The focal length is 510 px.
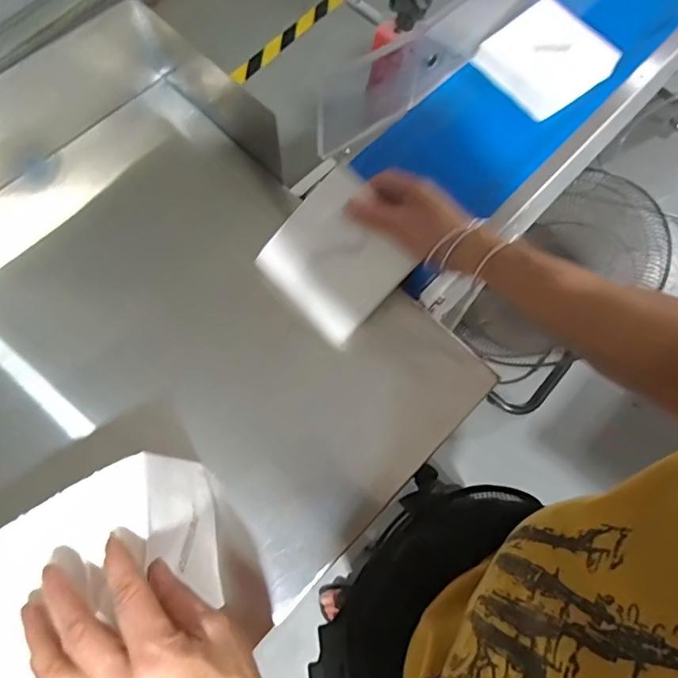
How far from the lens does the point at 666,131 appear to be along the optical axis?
1.569 m

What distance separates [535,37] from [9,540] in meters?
0.720

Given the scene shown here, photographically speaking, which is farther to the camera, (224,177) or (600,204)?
(600,204)

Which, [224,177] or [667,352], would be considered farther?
[224,177]

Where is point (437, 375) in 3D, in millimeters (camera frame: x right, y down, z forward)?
(98, 36, 505)

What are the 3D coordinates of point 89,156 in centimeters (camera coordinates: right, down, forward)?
(-30.8, -22.5, 62.9)

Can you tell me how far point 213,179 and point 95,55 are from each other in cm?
18.0

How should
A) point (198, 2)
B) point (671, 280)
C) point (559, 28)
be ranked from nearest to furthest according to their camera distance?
point (559, 28), point (671, 280), point (198, 2)

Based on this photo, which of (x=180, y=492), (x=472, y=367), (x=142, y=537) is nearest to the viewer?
(x=142, y=537)

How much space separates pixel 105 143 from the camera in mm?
625

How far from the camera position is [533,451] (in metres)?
1.279

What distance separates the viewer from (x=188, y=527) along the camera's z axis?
1.239ft

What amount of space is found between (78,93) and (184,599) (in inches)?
22.14

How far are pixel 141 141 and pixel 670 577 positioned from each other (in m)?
0.658

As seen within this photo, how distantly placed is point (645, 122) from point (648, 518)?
5.642 ft

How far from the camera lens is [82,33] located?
1.842 feet

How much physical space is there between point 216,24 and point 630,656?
2.427m

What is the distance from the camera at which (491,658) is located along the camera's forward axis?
23.0cm

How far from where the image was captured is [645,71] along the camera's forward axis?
0.636m

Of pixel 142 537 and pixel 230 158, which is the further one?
pixel 230 158

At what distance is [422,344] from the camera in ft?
1.651

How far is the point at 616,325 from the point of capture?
0.398m

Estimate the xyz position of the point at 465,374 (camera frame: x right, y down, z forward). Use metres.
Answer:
(0.123, 0.034, 0.496)
